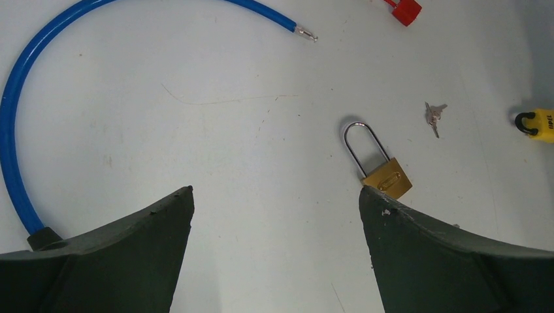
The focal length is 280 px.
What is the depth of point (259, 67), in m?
0.357
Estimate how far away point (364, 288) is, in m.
0.345
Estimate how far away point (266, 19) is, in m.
0.369
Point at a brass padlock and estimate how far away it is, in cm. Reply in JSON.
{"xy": [387, 178], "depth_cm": 35.5}
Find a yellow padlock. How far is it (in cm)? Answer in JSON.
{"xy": [537, 126], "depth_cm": 41.2}
